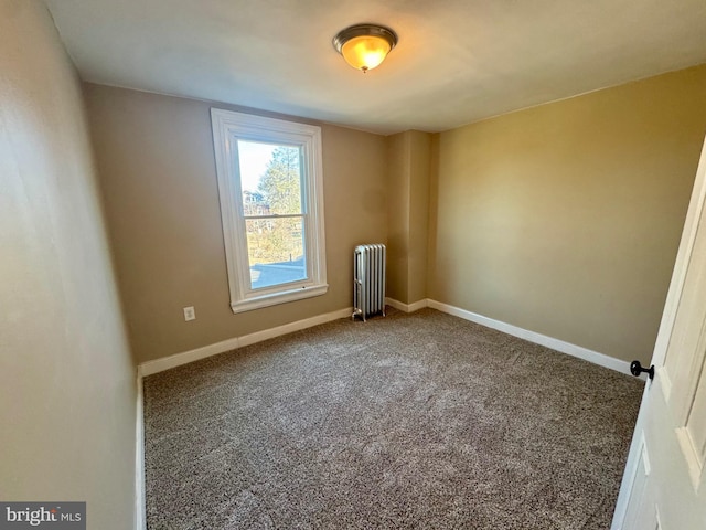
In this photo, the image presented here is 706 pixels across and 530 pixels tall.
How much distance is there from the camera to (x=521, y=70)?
1.92 metres

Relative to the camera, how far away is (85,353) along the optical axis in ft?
3.22

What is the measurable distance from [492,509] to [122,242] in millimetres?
2842

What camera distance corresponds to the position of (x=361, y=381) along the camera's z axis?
2318mm

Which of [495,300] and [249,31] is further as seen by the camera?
[495,300]

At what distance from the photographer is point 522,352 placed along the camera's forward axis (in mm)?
2711

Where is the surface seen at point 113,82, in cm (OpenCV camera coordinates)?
(-164, -125, 201)

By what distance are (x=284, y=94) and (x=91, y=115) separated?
1322mm

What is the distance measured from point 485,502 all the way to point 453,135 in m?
3.27

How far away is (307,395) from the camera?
2154 mm

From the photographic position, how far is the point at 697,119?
74.5 inches

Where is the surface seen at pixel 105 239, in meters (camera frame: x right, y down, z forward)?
(-1.59, -0.17, 1.89)

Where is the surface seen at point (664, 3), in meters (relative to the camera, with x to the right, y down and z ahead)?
(1.36, -1.14, 1.28)

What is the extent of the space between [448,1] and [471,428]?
223 cm

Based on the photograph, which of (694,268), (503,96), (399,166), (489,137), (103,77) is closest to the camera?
(694,268)

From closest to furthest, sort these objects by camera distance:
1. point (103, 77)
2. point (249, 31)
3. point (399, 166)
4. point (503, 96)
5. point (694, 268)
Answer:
1. point (694, 268)
2. point (249, 31)
3. point (103, 77)
4. point (503, 96)
5. point (399, 166)

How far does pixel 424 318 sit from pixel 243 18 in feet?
10.3

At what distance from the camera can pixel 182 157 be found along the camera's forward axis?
238 centimetres

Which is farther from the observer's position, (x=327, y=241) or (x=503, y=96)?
(x=327, y=241)

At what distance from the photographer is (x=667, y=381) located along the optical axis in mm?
807

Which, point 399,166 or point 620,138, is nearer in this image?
point 620,138

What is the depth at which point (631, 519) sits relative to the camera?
912 millimetres

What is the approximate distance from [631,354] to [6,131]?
3.58m
